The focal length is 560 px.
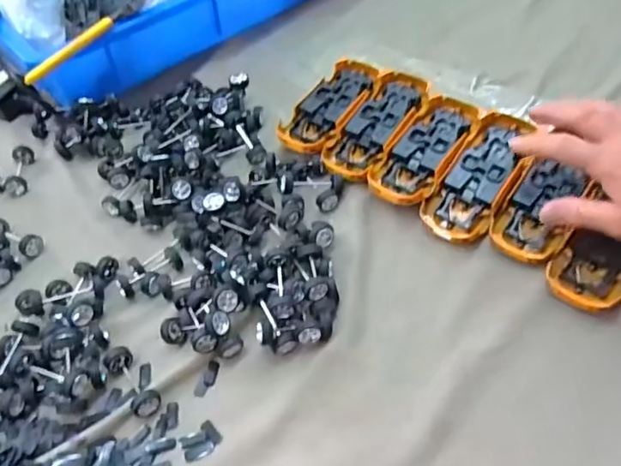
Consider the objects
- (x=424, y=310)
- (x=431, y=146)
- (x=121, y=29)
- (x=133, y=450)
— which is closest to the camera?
(x=133, y=450)

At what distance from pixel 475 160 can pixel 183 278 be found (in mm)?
267

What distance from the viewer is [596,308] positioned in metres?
0.404

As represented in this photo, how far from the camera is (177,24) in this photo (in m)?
0.602

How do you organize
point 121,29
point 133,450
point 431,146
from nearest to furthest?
point 133,450 < point 431,146 < point 121,29

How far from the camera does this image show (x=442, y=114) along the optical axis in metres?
0.527

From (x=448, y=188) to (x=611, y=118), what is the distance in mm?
132

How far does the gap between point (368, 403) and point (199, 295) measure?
0.148 metres

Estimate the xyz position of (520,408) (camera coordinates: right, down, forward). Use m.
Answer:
(0.139, 0.116, 0.372)

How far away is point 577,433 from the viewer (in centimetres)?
35.8

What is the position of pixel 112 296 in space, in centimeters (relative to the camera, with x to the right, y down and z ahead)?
(-16.1, 5.2, 45.9)

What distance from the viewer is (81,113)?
0.572 m

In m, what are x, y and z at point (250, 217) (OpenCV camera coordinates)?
(-0.052, -0.014, 0.487)

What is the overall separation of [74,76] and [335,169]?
0.277 metres

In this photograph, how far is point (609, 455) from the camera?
347 mm

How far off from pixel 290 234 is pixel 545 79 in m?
0.325

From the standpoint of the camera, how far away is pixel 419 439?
0.366 metres

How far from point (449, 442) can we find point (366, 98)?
323mm

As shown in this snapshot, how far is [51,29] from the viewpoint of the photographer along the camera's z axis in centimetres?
60.8

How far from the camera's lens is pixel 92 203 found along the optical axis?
0.530 m

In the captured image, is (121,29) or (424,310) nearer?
(424,310)

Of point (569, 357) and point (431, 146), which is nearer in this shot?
point (569, 357)

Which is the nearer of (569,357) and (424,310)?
(569,357)
